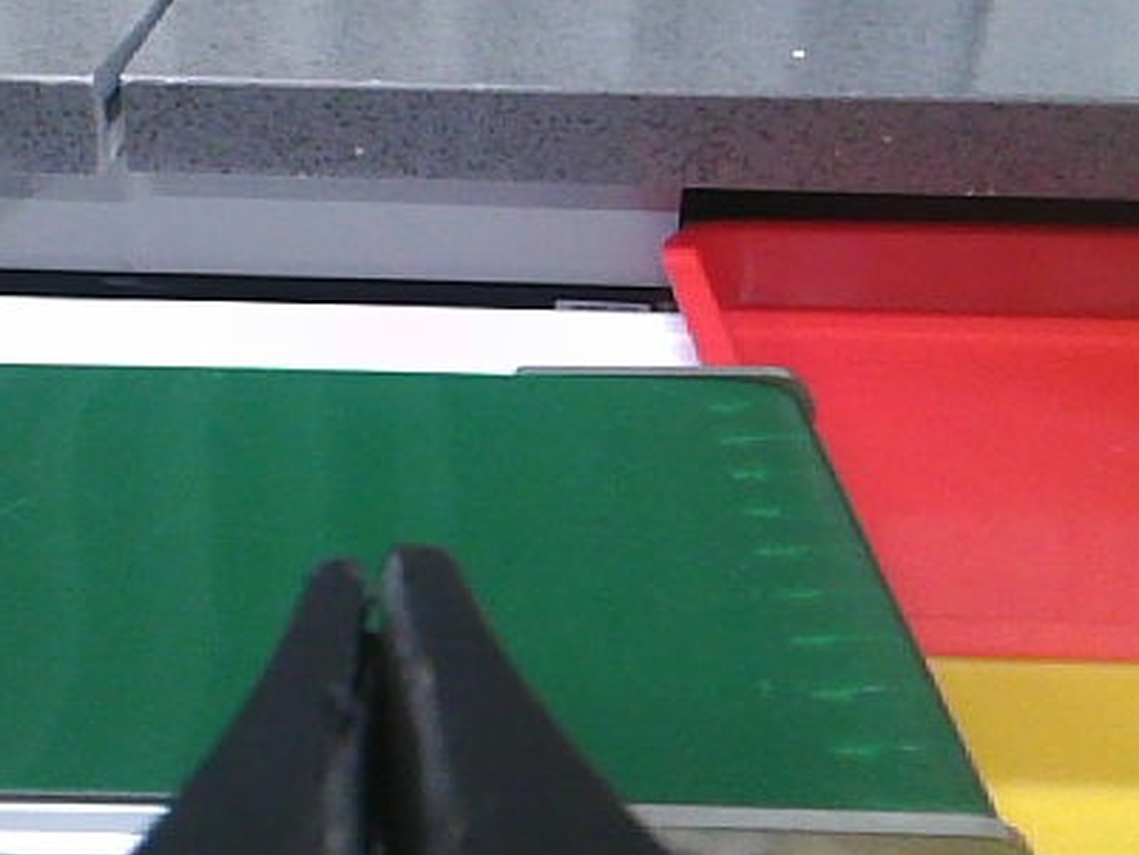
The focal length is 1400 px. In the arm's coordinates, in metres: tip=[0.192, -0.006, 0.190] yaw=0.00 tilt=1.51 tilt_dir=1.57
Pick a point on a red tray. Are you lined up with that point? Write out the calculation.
Red tray: pixel (1052, 407)
Spot straight below the gripper: below the image
Error right in the image ≈ 0.229 m
Error up in the image ≈ 0.341 m
Image right, in the arm's axes = (cos(yaw), sin(yaw)) = (cos(0.00), sin(0.00)) = (1.000, 0.000)
Image up, in the arm's axes = (-sin(yaw), cos(yaw)) = (0.000, 1.000)
Move = error right × image right + error up × image up = 0.229 × (1.000, 0.000) + 0.341 × (0.000, 1.000) = (0.229, 0.341) m
New position = tip + move = (0.192, -0.006) + (0.229, 0.341) = (0.421, 0.335) m
Length of the move = √(0.229² + 0.341²) = 0.411 m
Lined up (within 0.02 m)? 0.411 ≥ 0.02, so no
